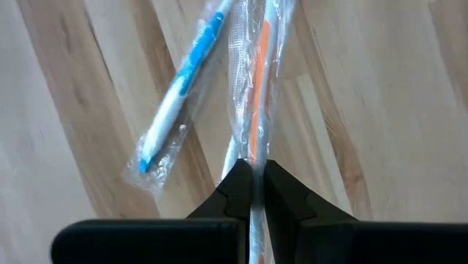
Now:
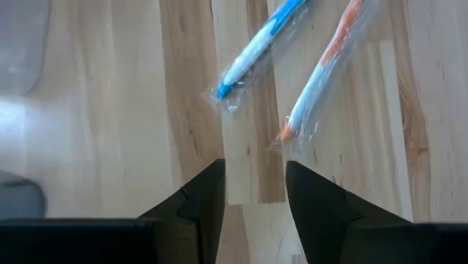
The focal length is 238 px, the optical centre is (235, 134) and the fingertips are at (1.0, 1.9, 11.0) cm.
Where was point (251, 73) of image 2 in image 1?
[172, 139]
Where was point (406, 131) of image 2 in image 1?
[340, 163]
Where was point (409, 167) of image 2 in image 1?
[349, 196]
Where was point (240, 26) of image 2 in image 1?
[146, 89]
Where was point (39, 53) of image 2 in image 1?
out of view
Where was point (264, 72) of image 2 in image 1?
[185, 135]
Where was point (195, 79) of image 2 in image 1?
[110, 158]
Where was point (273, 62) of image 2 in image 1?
[192, 122]
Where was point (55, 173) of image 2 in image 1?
out of view
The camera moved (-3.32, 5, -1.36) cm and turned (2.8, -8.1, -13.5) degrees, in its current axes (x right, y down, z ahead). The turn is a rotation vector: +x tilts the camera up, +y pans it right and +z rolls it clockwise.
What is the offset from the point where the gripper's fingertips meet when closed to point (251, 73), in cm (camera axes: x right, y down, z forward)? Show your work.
Same point in image 1: (172, 139)
Lens distortion: small
With the camera's turn undone = (172, 139) rotated by (-2.8, 8.1, 13.5) degrees = (206, 140)
Parallax in y = 140 - 73 = 67 px
Pixels from centre = 140 - 134 = 6 px
Depth = (focal length × move down - pixels from centre × move ahead) / parallax = (238 × 5 - 6 × (-1.36)) / 67 = (1190 - (-8.16)) / 67 = 1198.16 / 67 = 17.9 cm
Right of the camera = (x - centre x) × depth / focal length = (251 - 235) × 17.9 / 238 = 1.2 cm
Down from the camera = (y - centre y) × depth / focal length = (73 - 134) × 17.9 / 238 = -4.6 cm
From the fingertips = (right, down, depth) - fingertips = (1.2, -4.6, 17.9) - (1.0, 1.9, 11.0) = (0.2, -6.5, 6.9) cm
Between the fingers? no
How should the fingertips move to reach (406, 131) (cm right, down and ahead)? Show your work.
Same point in image 1: (340, 163)
Lens distortion: small
With the camera's turn undone = (340, 163) rotated by (-2.8, 8.1, 13.5) degrees = (372, 207)
Parallax in y = 207 - 131 = 76 px
Pixels from centre = 207 - 134 = 73 px
Depth = (focal length × move down - pixels from centre × move ahead) / parallax = (238 × 5 - 73 × (-1.36)) / 76 = (1190 - (-99.28)) / 76 = 1289.28 / 76 = 17.0 cm
Right of the camera ≈ 12.4 cm
Down from the camera ≈ -0.2 cm
From the fingertips = (right, down, depth) - fingertips = (12.4, -0.2, 17.0) - (1.0, 1.9, 11.0) = (11.4, -2.1, 6.0) cm
Between the fingers? no
